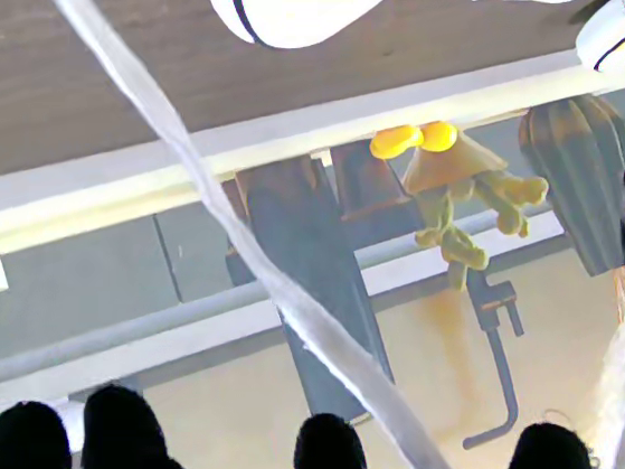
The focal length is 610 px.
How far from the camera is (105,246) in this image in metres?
0.51

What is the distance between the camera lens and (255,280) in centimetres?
55.3

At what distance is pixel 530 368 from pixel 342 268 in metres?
0.21

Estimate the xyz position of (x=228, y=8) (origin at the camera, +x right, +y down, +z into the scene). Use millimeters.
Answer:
(-26, -70, 192)

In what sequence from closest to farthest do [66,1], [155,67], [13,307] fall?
[66,1]
[155,67]
[13,307]

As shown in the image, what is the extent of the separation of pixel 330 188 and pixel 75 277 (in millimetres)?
240

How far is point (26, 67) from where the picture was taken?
27.8cm

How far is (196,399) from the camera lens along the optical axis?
53.4cm

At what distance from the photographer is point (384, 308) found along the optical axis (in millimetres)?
572

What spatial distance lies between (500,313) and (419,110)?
21.1cm

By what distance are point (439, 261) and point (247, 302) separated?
188 millimetres

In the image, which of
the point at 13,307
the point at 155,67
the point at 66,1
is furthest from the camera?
the point at 13,307

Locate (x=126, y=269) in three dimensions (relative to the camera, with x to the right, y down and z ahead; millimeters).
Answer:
(-162, 31, 522)

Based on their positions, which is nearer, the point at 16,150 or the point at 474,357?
the point at 16,150

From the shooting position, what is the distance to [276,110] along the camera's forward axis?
1.520 feet

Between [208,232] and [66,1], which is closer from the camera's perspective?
[66,1]

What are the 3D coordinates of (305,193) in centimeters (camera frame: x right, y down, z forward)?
(-0.7, -3.7, 56.4)

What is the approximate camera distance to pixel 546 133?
0.63 metres

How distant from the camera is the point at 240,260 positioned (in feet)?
1.81

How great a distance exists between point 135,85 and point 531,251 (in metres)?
0.43

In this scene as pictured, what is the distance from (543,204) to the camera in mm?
629

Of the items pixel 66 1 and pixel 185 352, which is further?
pixel 185 352

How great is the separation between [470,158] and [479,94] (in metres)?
0.06
